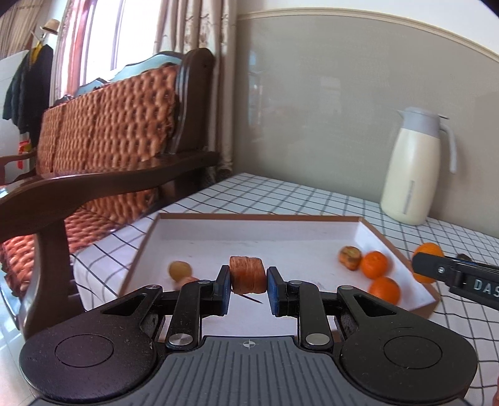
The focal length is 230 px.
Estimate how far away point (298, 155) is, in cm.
67.5
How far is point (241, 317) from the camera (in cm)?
22.4
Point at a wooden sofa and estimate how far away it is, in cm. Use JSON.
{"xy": [103, 137], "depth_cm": 73.1}
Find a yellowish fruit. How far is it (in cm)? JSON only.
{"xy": [180, 269], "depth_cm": 25.3}
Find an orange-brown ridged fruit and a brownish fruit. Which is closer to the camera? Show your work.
Orange-brown ridged fruit: at (248, 275), depth ≈ 13.1 cm
Brownish fruit: at (350, 258), depth ≈ 29.8 cm
Depths: 13.1 < 29.8
Answer: orange-brown ridged fruit
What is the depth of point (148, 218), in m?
0.407
